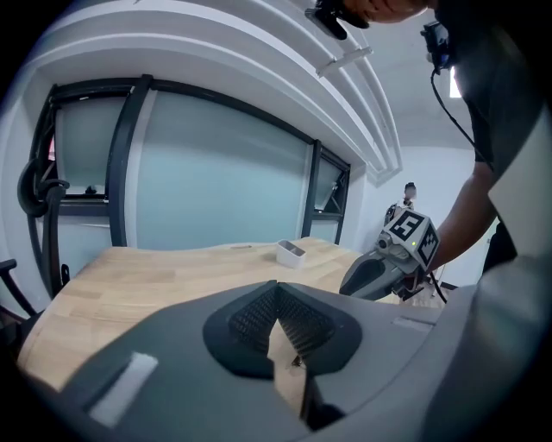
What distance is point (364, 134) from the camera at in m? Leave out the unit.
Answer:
1.33
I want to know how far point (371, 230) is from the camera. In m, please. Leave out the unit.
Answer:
2.51
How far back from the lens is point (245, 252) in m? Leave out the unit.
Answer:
0.65
